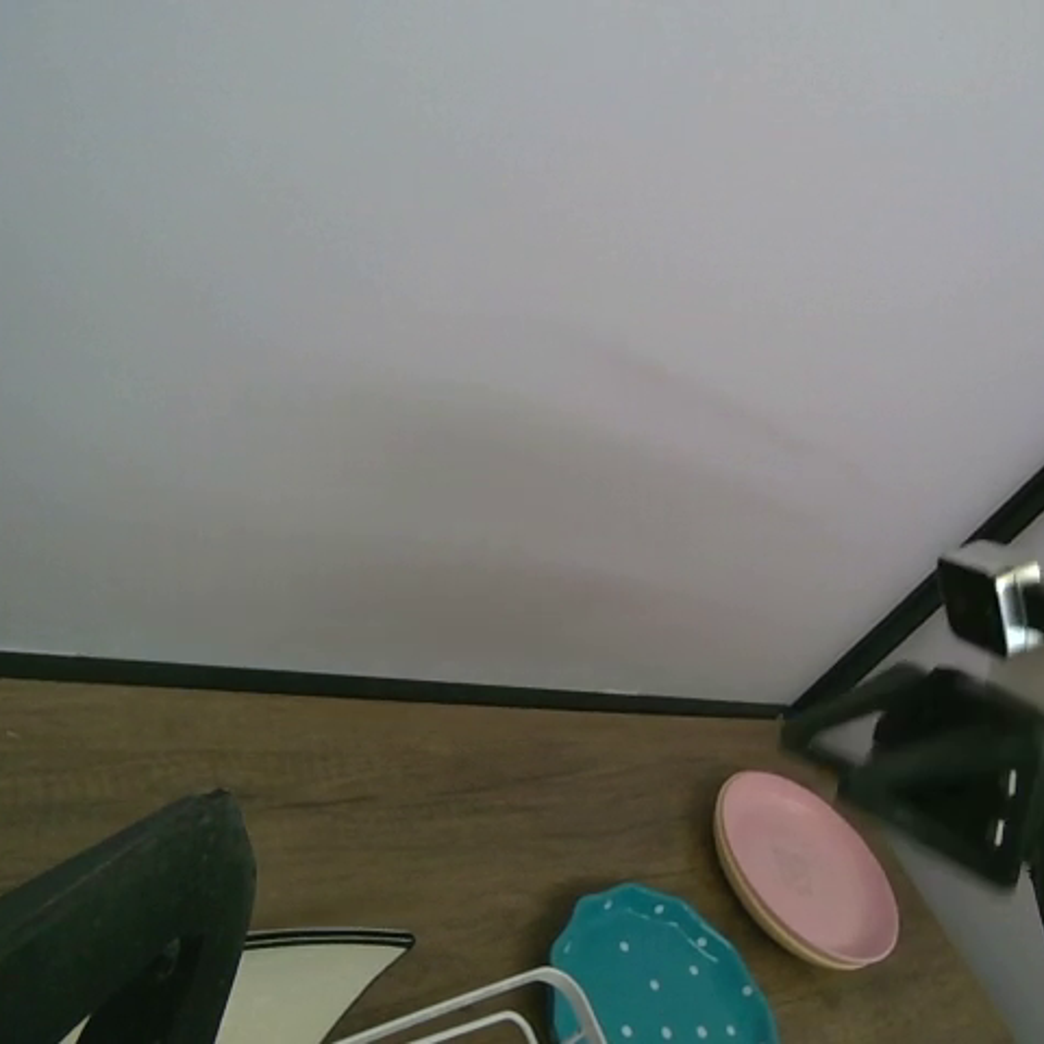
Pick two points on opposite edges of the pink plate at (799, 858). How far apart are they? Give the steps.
True span ~ 20.2 cm
Edges: (726, 786), (890, 950)
Apparent span = sqrt((890 - 726)**2 + (950 - 786)**2) = 232 px
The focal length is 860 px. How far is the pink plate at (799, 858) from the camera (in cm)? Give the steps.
Distance = focal length * true span / apparent span = 860 * 20.2 / 232 = 74.9 cm
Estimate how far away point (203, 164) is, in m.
0.39
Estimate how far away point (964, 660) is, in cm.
101.1
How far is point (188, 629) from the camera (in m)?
0.58
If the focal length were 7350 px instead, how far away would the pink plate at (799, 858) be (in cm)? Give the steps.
Distance = focal length * true span / apparent span = 7350 * 20.2 / 232 = 640.0 cm
